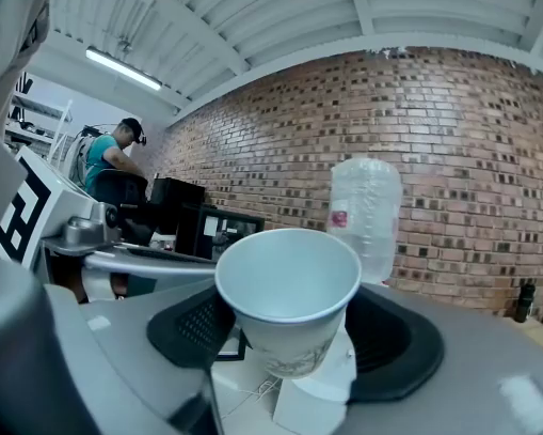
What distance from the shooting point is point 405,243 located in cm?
62.1

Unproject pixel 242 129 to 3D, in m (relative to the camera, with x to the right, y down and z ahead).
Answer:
(-0.276, -0.788, 1.346)

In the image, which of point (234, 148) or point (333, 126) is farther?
point (234, 148)

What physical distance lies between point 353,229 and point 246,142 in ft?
3.852

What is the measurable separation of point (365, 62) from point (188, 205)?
5.298 ft

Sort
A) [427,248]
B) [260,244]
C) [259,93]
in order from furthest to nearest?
[259,93] → [427,248] → [260,244]

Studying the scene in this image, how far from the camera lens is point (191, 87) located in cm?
207.7

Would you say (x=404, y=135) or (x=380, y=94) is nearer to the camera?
(x=404, y=135)

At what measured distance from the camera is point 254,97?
1.318m

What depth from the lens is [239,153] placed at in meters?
1.329

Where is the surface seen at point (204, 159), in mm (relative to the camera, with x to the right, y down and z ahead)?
(-744, -616, 1654)

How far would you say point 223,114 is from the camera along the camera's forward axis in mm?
1574

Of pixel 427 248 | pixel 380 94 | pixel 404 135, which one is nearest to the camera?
pixel 427 248

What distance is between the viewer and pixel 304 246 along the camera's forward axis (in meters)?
0.099

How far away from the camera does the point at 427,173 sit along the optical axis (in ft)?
1.857

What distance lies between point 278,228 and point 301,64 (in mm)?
1413

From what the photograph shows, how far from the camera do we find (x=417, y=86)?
55.1 cm

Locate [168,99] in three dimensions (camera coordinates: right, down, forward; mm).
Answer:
(-1879, -1994, 2202)

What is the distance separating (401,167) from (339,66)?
920 mm

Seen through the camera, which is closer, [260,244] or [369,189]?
[260,244]

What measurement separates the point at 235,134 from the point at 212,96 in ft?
3.451

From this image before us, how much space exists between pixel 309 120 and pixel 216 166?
983 millimetres

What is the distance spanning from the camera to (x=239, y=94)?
147.1 cm
